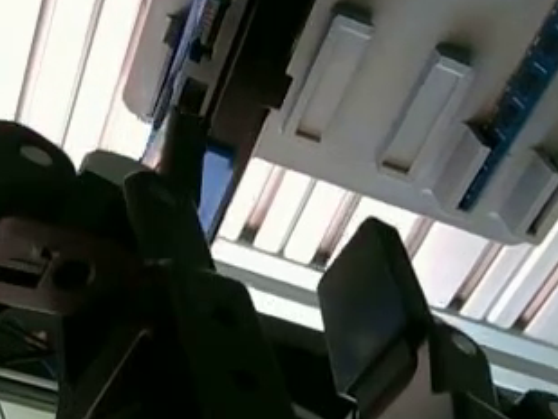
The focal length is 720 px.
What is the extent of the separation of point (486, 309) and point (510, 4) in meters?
0.16

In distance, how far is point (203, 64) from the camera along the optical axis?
0.525 feet

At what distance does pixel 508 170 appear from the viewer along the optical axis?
338 millimetres

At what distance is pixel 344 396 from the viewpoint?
12.7 cm

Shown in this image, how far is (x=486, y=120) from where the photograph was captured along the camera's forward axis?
1.073 ft

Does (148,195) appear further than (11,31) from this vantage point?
No

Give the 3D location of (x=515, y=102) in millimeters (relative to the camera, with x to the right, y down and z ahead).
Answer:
(98, -44, 309)

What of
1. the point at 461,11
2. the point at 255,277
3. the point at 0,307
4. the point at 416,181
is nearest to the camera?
the point at 0,307

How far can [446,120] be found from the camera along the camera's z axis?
31.8cm

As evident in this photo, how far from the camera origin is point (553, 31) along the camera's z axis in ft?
0.98

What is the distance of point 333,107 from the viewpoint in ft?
1.03

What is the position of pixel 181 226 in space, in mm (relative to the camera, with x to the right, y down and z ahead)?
(-15, 3, 108)

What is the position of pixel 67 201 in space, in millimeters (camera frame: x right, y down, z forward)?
(-31, -1, 102)

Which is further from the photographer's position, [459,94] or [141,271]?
[459,94]

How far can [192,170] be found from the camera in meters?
0.13

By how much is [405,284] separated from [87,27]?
0.22 m

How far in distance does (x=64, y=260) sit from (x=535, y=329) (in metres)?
0.34

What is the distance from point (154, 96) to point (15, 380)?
3.681 ft

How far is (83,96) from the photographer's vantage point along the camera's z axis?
1.050 feet

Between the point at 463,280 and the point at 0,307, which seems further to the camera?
the point at 463,280

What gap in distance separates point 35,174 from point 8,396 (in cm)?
132.5

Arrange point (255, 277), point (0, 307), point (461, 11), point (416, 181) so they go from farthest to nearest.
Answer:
point (255, 277), point (416, 181), point (461, 11), point (0, 307)

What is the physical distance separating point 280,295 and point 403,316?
0.834 ft
